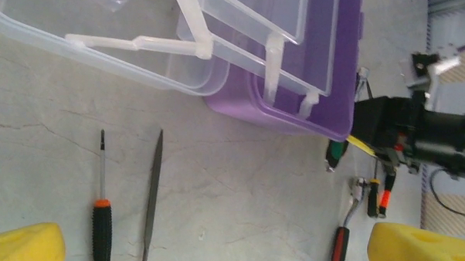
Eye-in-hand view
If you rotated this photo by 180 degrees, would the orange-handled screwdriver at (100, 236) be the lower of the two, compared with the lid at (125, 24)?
no

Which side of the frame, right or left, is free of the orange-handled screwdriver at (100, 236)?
right

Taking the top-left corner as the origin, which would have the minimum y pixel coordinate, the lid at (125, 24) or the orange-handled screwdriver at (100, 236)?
the lid

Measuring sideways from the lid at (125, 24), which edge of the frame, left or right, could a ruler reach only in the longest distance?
right

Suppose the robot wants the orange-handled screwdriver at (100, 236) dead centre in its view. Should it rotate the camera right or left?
left

